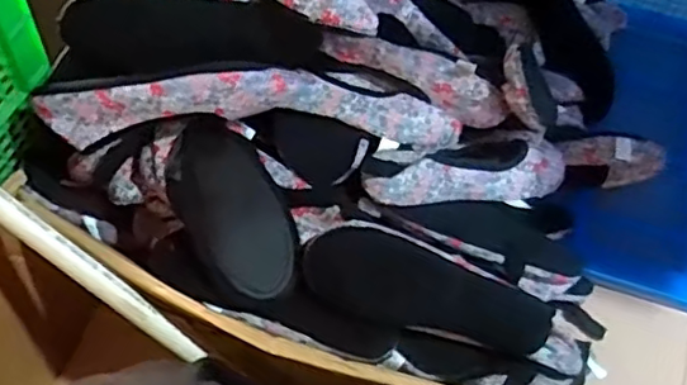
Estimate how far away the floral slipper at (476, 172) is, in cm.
84.7
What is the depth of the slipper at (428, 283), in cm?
76.1
